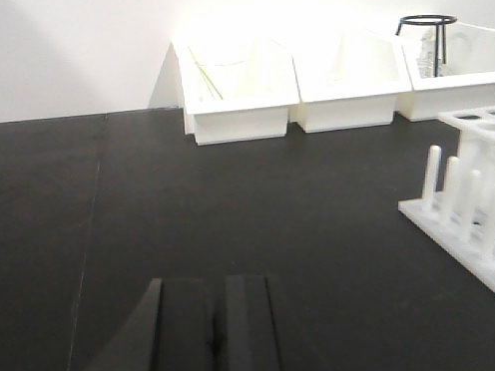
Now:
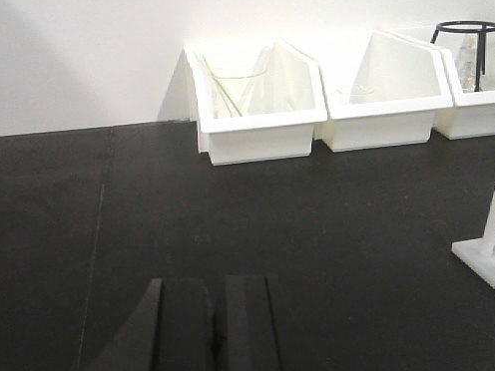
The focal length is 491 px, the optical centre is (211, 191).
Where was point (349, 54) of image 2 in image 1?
[324, 46]
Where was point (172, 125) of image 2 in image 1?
[161, 111]
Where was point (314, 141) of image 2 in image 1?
[290, 123]
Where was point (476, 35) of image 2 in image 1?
[435, 27]
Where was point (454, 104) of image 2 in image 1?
[412, 88]
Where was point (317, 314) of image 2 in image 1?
[281, 258]
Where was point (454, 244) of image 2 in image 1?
[400, 203]
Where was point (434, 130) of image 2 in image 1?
[397, 113]
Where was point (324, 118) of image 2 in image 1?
[297, 101]
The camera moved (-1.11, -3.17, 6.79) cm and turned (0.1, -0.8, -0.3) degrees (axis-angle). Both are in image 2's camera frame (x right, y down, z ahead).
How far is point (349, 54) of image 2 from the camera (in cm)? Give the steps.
Match in image 1: (324, 46)
Lens distortion: small
With the camera's turn undone = (324, 46) rotated by (-0.1, 0.8, 0.3) degrees = (332, 47)
Parallax in x = 332 - 349 = -17 px
Pixels from centre = 332 - 211 = 121 px
Depth = (focal length × move right - pixels from centre × move ahead) / parallax = (491 × (-1.11) - 121 × 6.79) / (-17) = (-545.01 - 821.59) / (-17) = -1366.6 / (-17) = 80.4 cm
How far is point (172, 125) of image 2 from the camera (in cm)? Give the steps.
Match in image 1: (161, 111)
Lens distortion: small
With the camera's turn undone = (161, 111) rotated by (-0.1, 0.8, 0.3) degrees = (168, 112)
Parallax in y = 112 - 125 = -13 px
Pixels from centre = 112 - 191 = -79 px
Depth = (focal length × move down - pixels from centre × move ahead) / parallax = (491 × (-3.17) - (-79) × 6.79) / (-13) = (-1556.47 - (-536.41)) / (-13) = -1020.06 / (-13) = 78.5 cm
